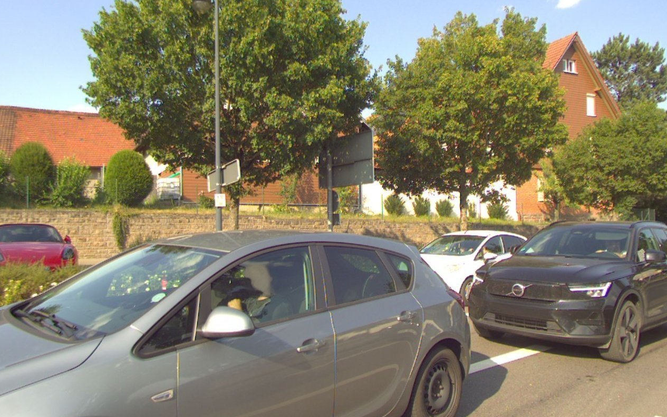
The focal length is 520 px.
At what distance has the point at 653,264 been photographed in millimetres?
6880

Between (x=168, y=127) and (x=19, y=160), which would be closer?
(x=168, y=127)

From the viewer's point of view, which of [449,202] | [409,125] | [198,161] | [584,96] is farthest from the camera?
[584,96]

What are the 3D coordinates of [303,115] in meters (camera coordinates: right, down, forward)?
(-0.76, -2.18, 12.89)

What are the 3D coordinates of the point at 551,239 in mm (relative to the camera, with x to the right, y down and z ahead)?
(3395, 479, 8506)

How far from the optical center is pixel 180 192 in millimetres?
25395

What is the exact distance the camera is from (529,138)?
17817mm

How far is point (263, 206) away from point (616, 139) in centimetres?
1665

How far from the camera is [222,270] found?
2769 mm

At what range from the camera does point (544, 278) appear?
20.3 feet

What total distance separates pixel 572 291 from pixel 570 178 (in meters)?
21.7

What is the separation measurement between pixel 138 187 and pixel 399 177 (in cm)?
1103

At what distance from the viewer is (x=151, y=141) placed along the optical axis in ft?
44.3

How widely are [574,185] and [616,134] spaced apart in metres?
2.78

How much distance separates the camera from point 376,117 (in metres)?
21.3

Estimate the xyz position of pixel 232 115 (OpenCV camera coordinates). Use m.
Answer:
(-2.98, -2.62, 15.16)

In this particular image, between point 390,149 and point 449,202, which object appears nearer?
point 390,149

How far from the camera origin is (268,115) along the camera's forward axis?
39.1ft

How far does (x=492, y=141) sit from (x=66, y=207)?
16.4m

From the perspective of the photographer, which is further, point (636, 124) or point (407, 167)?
point (636, 124)

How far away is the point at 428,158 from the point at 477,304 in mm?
11615

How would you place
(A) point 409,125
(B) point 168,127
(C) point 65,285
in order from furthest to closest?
(A) point 409,125 → (B) point 168,127 → (C) point 65,285

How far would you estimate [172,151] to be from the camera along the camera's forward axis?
15.0 metres
